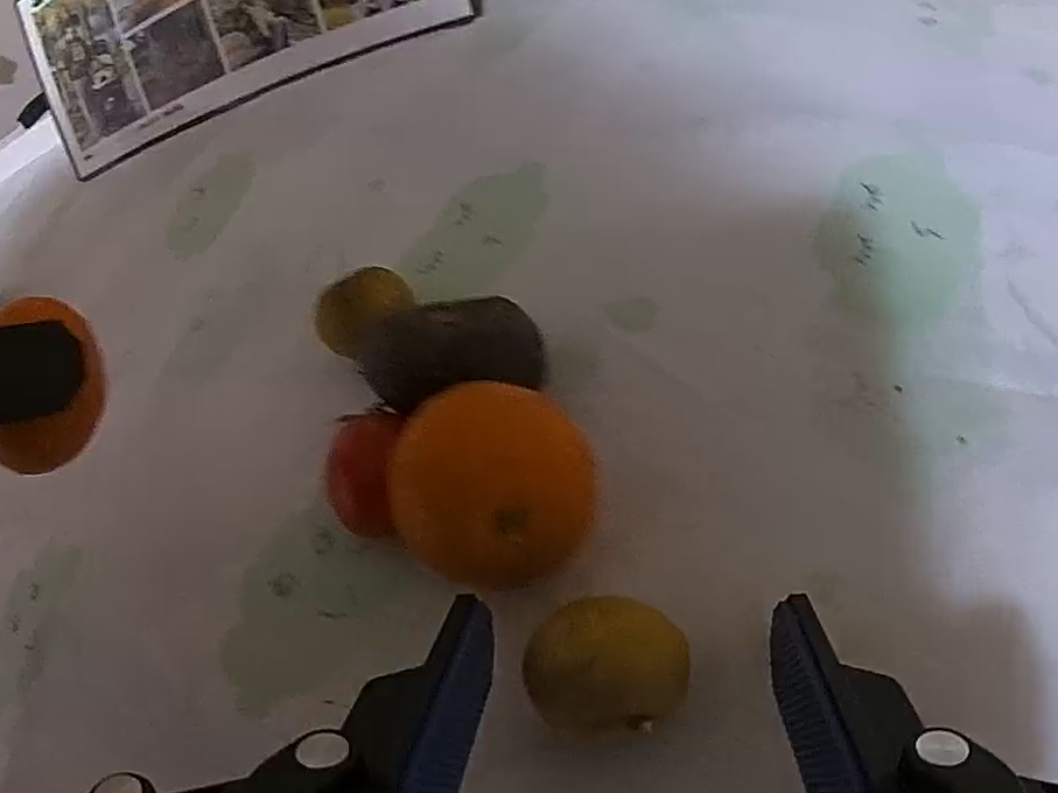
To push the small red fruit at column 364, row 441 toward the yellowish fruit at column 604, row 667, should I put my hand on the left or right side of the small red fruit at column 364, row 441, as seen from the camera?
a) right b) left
b
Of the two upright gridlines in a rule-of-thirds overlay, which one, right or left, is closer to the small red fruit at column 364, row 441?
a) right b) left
b
